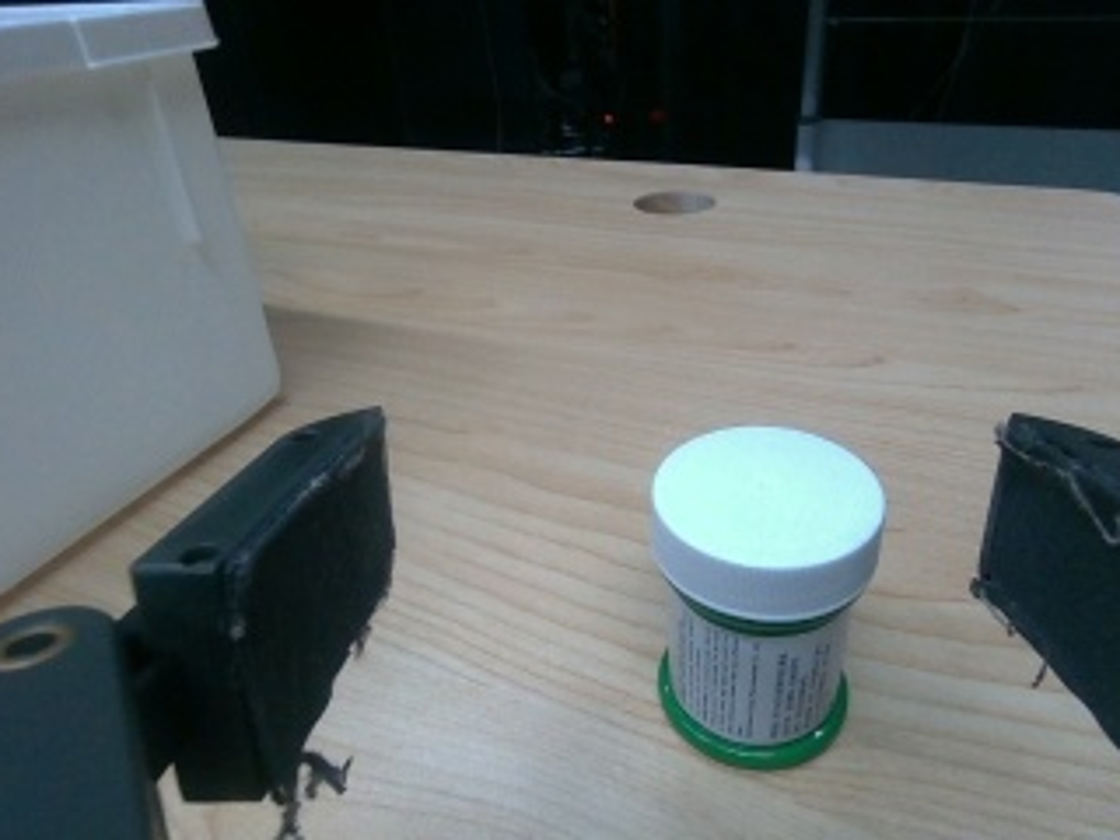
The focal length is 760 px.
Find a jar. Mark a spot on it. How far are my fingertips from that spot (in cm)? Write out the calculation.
Where the fingertips would meet: at (671, 463), depth ≈ 11.2 cm
Jar: at (768, 586), depth ≈ 12.0 cm
Ahead = object depth − fingertip depth = 12.0 − 11.2 = 0.8 cm
Right of the fingertips ≈ 1.6 cm
Down from the fingertips ≈ 2.0 cm
Total distance = √(ahead² + right² + down²) = √(0.8² + 1.6² + 2.0²) = 2.7 cm
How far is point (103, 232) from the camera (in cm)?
20.0
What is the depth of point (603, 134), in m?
1.911
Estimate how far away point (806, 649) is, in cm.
13.2
